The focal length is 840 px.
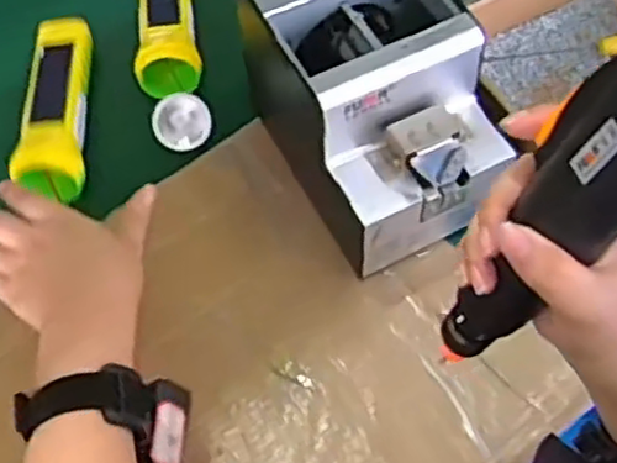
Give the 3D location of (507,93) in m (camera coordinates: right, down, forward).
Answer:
(0.166, -0.115, 0.692)

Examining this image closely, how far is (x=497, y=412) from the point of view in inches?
22.28

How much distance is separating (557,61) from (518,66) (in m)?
0.035

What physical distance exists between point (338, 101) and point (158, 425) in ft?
0.741

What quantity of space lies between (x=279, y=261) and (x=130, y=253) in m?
0.130

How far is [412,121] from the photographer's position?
564 mm

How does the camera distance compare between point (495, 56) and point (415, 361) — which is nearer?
point (415, 361)

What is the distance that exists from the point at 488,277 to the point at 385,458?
0.236 m

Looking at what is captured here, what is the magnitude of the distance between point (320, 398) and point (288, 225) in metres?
0.141

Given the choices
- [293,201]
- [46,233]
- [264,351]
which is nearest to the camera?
[46,233]

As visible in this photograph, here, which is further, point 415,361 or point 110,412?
point 415,361

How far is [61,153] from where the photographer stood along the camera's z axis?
0.658 meters

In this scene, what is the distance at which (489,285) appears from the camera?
363 millimetres

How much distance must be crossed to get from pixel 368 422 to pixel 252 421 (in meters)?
0.078

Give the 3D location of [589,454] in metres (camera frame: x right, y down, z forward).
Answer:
(0.148, 0.118, 0.439)

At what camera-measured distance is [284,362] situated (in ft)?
1.942

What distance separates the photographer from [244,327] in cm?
60.8

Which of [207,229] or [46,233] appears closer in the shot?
[46,233]

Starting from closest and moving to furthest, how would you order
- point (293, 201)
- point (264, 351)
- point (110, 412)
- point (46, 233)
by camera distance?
point (110, 412)
point (46, 233)
point (264, 351)
point (293, 201)

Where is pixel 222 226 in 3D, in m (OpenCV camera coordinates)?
(-0.064, -0.004, 0.645)

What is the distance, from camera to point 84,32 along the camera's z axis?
714mm

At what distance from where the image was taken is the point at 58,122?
0.663m

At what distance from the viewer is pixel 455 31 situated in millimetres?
537
